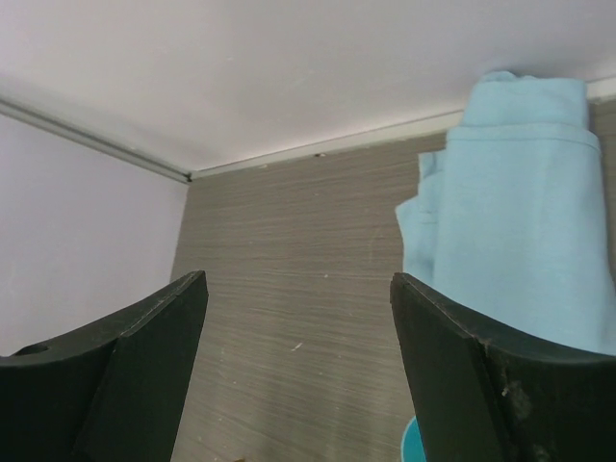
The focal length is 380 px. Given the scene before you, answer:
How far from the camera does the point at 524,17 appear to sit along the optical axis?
0.369 m

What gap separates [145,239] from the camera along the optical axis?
3.027 feet

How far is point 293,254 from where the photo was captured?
66.2 centimetres

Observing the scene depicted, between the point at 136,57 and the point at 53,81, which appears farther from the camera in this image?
the point at 53,81

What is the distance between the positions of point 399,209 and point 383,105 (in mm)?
161

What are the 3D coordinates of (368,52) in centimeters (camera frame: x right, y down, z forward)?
(7.8, -21.9, 45.1)

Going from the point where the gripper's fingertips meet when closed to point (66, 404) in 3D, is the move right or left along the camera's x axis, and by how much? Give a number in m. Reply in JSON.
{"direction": "left", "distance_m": 0.038}

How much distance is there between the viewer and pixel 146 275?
3.027 ft

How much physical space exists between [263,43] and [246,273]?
413 millimetres

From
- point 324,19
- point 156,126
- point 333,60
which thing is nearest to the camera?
point 324,19

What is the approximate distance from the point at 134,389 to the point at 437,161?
1.632 feet

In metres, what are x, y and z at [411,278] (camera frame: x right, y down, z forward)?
(0.039, 0.015, 0.134)

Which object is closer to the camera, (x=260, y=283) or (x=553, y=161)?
(x=553, y=161)

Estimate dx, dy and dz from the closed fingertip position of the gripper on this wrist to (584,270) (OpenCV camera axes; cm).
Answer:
(26.5, 1.5, 19.9)

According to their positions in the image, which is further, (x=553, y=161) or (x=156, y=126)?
(x=156, y=126)

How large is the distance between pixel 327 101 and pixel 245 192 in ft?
0.970

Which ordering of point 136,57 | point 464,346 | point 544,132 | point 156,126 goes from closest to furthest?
point 464,346 → point 544,132 → point 136,57 → point 156,126

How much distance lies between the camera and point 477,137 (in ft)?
1.392

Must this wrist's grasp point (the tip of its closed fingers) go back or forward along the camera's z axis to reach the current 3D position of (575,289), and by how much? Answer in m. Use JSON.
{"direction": "forward", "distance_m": 0.200}

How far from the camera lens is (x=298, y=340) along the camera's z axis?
60.9cm

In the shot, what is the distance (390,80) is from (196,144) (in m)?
0.454

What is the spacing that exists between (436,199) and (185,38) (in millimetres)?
377

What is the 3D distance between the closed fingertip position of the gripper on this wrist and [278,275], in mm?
528

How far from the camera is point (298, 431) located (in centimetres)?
56.9

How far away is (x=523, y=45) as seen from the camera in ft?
1.327

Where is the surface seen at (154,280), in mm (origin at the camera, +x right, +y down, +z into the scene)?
(-369, 112, 937)

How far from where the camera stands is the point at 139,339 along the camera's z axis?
0.090 m
